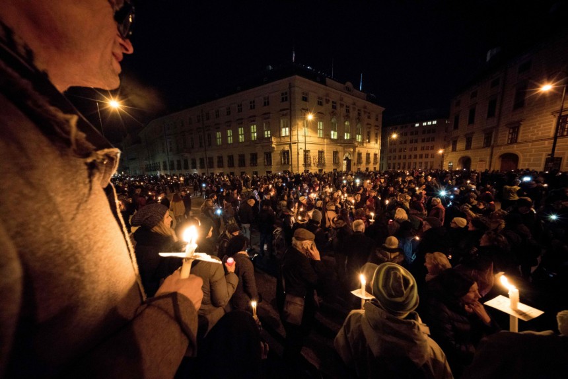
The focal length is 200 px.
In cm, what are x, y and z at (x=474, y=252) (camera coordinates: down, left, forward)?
(115, -348, 372)

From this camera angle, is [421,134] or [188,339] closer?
[188,339]

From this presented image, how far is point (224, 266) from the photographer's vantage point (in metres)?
3.06

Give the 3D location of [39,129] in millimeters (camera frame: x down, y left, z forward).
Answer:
(-173, 699, 583)

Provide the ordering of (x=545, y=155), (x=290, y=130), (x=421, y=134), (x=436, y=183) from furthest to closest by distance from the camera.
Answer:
1. (x=421, y=134)
2. (x=290, y=130)
3. (x=545, y=155)
4. (x=436, y=183)

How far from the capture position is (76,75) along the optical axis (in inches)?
36.4

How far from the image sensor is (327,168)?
31656mm

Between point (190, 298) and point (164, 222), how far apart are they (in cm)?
233

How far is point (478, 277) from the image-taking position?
293 centimetres

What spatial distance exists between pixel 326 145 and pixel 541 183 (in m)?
23.2

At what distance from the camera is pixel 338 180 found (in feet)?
59.0

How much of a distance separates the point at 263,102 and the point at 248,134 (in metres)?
5.21

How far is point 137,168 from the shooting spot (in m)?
63.2

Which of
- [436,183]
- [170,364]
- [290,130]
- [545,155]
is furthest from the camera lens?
[290,130]

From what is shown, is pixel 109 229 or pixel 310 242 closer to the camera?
pixel 109 229

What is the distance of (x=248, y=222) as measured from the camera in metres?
6.92

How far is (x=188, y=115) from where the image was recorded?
121 ft

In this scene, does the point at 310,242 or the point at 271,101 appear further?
the point at 271,101

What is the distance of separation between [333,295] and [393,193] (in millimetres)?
7162

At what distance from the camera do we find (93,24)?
952 mm

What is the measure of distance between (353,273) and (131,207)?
7.96m

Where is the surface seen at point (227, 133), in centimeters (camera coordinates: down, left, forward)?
(-921, 921, 3322)

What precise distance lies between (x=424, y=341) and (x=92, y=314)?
2.23m
